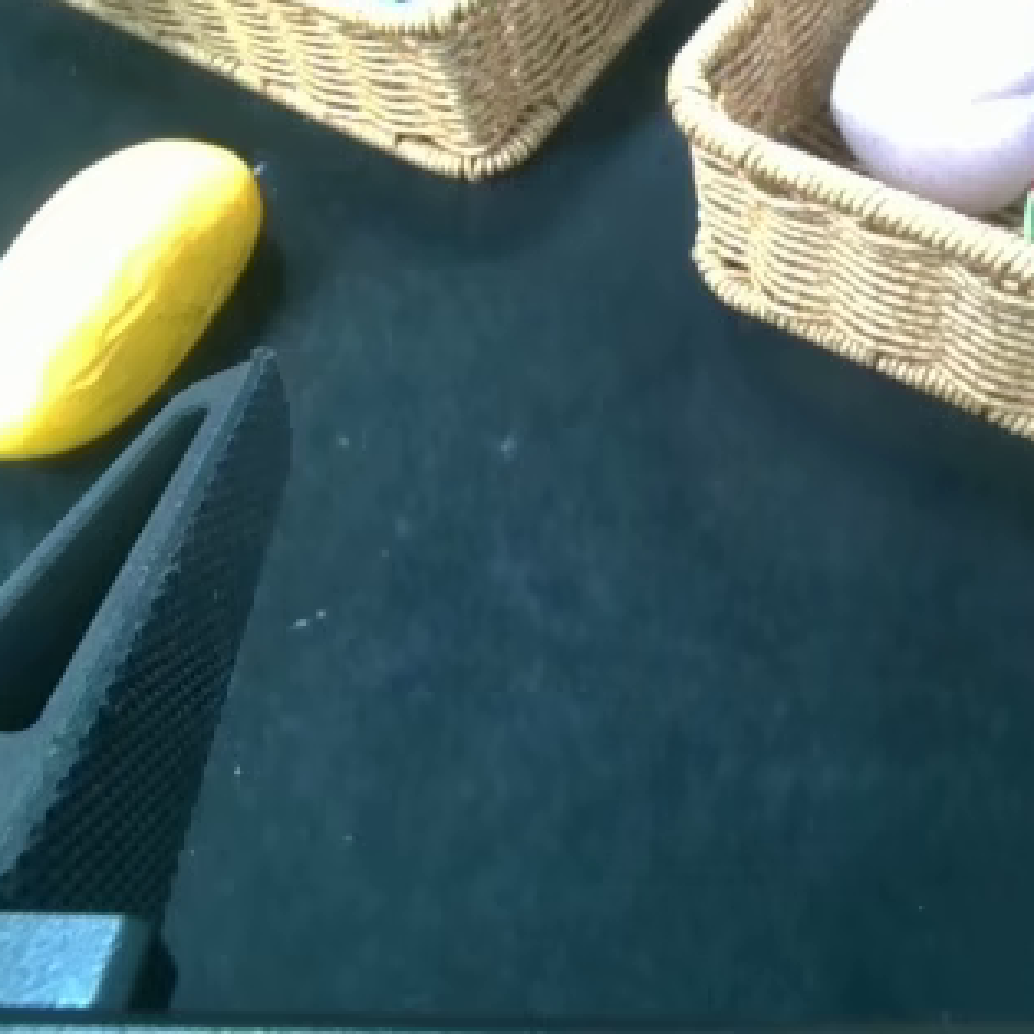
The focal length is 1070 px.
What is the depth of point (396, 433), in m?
0.313
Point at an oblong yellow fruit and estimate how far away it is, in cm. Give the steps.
Location: (116, 274)
Endpoints: (13, 241), (176, 364)
Size in the image = sqrt((176 - 13)^2 + (364 - 241)^2) = 204 px
Actual size: about 6.0 cm
Depth = focal length * actual size / size in the image = 1070 * 6.0 / 204 = 31.5 cm
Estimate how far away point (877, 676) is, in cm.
25.3
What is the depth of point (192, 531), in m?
0.100
